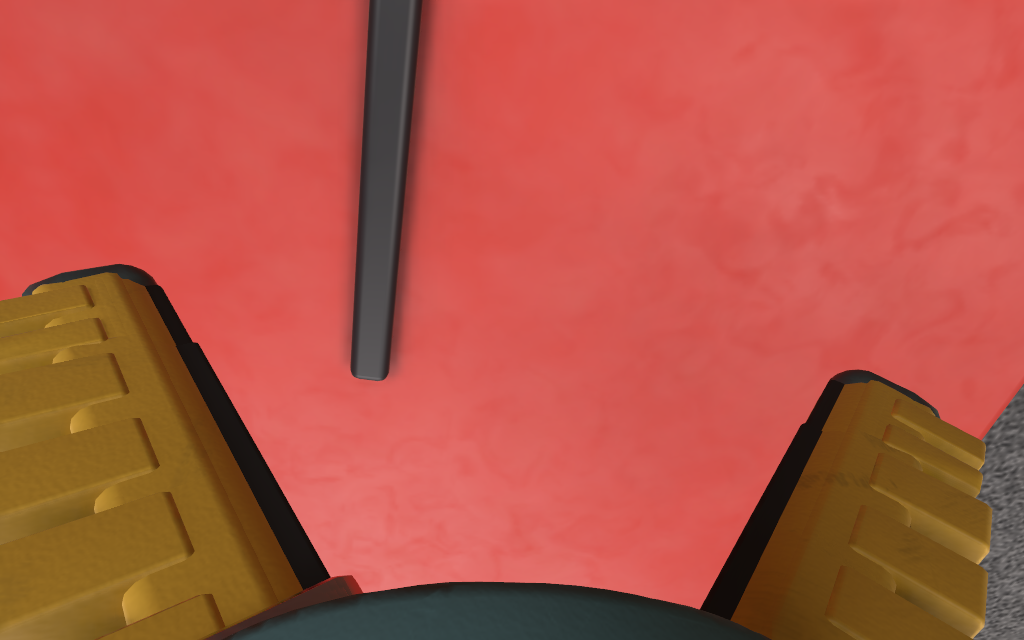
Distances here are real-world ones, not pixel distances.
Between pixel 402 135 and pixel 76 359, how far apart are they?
0.23 m

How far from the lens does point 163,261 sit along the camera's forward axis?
33.6 centimetres

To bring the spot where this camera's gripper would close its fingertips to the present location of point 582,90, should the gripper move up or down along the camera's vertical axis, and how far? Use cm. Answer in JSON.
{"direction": "up", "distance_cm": 11.7}

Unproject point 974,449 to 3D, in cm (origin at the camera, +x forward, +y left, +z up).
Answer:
(9.9, -7.1, -2.0)

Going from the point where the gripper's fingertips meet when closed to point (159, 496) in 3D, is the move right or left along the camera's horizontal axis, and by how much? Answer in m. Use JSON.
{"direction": "left", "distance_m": 0.033}

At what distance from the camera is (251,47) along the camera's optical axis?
0.28m

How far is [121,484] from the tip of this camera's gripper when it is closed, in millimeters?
64

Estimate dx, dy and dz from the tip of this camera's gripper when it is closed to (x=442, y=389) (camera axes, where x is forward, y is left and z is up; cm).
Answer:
(26.8, 3.9, -2.9)

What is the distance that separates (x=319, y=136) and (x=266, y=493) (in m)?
0.26

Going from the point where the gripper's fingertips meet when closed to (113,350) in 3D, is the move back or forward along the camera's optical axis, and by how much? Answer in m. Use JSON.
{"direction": "back", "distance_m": 0.035}

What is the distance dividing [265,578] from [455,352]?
31.1cm

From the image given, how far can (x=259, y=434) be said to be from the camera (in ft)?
1.32

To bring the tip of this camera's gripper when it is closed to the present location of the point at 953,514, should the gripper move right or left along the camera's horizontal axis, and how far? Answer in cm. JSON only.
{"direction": "right", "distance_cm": 5.9}

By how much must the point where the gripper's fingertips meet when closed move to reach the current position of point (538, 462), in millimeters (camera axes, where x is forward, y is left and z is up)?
(303, -19, -80)

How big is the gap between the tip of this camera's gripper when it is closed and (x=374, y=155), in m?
0.21

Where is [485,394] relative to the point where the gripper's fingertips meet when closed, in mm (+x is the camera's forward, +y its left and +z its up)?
(271, 14, -32)

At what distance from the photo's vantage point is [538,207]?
0.33 m

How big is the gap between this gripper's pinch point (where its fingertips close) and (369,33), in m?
0.21

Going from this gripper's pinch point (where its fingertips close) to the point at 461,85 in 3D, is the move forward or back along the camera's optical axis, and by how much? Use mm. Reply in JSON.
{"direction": "forward", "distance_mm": 175}

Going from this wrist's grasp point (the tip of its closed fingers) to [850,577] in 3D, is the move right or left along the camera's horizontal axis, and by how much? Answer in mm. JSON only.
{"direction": "right", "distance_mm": 40}
